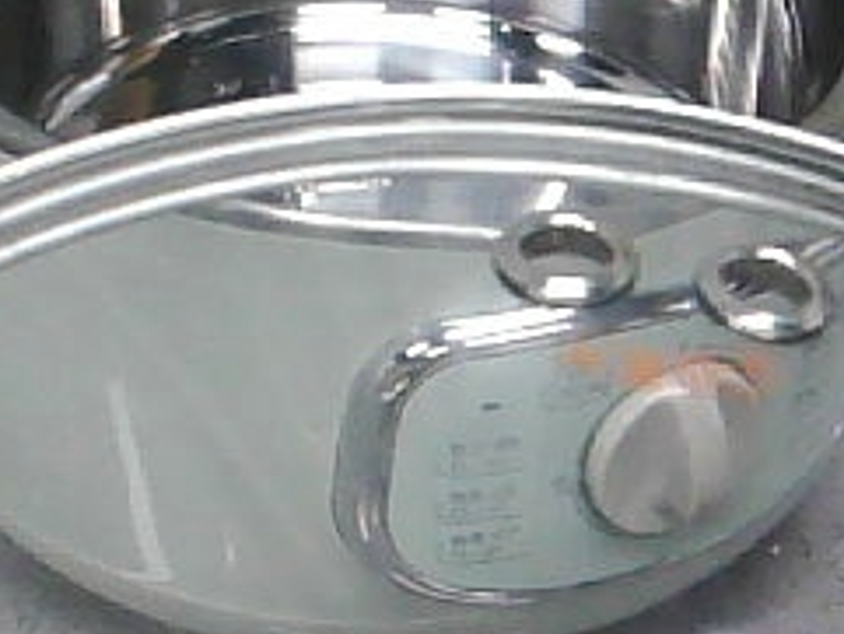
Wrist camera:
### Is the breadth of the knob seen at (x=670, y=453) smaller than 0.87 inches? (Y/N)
N

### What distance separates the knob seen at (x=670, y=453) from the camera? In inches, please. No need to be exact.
13 inches

